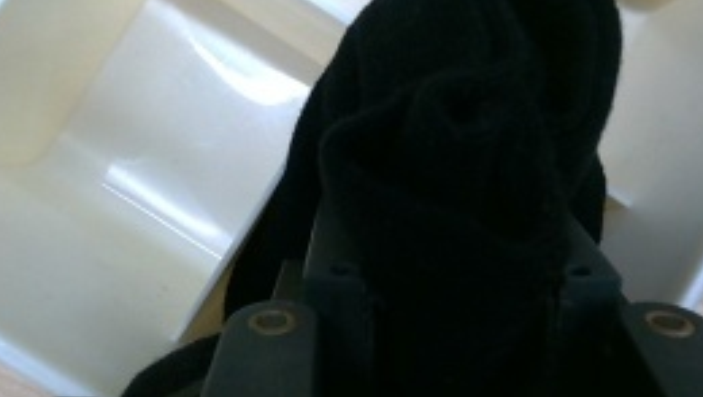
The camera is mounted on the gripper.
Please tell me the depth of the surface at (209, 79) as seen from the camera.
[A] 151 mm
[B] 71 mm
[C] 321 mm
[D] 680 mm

[A]

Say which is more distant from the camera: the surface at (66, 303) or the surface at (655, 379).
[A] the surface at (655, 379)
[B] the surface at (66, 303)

[B]

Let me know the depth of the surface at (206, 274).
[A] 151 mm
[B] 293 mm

[A]

